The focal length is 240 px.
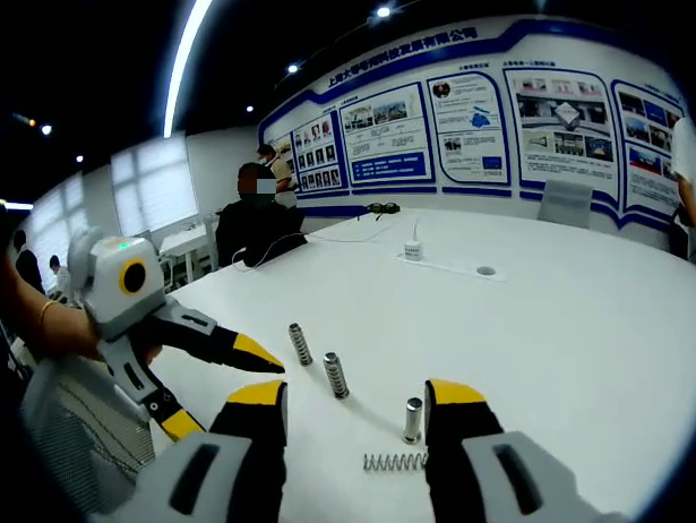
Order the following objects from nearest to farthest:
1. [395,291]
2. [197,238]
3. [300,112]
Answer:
[395,291] → [197,238] → [300,112]

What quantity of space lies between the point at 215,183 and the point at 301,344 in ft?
15.616

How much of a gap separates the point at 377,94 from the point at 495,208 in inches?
68.41

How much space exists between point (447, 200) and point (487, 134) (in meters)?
0.795

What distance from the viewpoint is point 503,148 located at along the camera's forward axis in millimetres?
1531

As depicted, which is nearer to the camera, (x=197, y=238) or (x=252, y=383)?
(x=252, y=383)

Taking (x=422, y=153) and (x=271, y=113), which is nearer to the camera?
(x=422, y=153)

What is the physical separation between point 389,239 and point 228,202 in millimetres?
4444

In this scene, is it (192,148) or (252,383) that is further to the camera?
(192,148)

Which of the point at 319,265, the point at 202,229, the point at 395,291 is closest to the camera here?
the point at 395,291

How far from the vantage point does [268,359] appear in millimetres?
179

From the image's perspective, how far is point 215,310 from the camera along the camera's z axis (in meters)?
0.446

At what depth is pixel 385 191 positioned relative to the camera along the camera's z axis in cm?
267.3

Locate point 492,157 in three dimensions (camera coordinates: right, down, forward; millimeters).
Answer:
(1233, -910, 1634)

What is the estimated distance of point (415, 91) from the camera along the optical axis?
184.4 centimetres

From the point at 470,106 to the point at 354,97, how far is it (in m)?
1.411

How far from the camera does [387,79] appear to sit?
6.503ft

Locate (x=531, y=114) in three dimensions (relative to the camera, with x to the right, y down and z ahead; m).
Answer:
(1.444, -1.206, 1.199)

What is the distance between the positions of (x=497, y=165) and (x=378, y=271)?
6.112 ft

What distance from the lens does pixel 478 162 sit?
5.759 ft

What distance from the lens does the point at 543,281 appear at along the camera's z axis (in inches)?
13.27

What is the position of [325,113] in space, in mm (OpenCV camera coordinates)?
(-325, -2020, 2796)

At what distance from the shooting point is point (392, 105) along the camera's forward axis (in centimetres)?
210.4
